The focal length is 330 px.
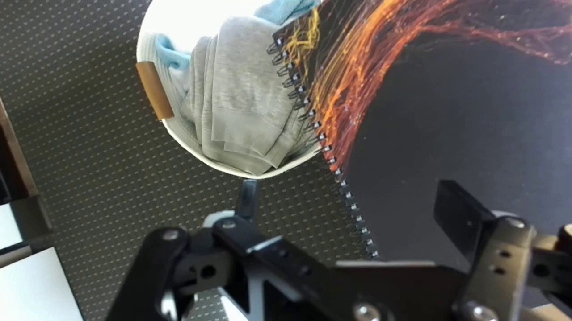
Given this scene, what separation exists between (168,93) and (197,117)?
0.084 meters

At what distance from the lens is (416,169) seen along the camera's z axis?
0.200m

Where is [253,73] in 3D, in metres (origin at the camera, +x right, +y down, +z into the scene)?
(-0.062, -0.159, 0.589)

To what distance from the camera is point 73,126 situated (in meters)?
1.070

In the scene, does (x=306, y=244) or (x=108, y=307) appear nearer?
(x=306, y=244)

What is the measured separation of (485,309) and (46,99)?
4.367 ft

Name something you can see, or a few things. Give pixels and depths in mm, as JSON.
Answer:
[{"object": "dark spiral-bound book", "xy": [447, 124], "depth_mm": 191}]

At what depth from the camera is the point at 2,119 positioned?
1129 mm

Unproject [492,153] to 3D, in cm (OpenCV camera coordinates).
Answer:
(11.7, -0.5, 18.7)

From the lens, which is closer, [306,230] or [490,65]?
[490,65]

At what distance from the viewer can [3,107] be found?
3.690ft

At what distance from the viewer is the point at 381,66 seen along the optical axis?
7.70 inches

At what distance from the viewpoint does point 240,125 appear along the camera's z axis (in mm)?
618

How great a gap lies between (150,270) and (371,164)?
0.496 feet

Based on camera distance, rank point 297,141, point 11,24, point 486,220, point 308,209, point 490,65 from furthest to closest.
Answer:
point 11,24 → point 308,209 → point 297,141 → point 490,65 → point 486,220

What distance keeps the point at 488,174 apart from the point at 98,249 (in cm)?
124.3

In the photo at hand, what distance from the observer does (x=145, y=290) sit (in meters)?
0.084

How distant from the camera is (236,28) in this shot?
589 millimetres
